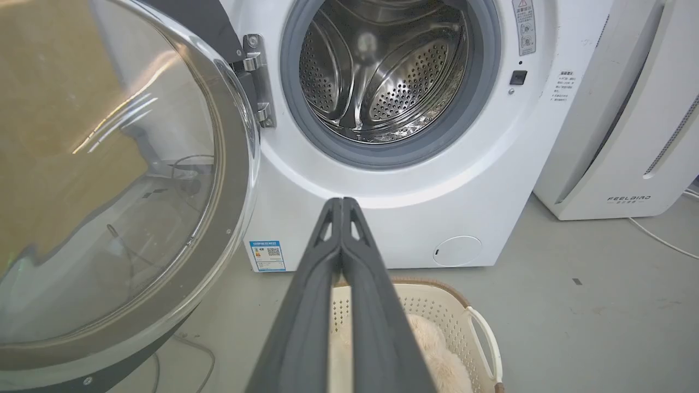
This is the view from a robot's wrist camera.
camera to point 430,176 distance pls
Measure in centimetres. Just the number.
51.9
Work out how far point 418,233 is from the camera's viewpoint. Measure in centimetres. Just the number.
58.8
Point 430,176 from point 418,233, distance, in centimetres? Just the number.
14.1
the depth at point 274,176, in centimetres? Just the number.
49.5
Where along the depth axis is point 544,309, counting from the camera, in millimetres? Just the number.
596
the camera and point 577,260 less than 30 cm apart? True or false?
False.
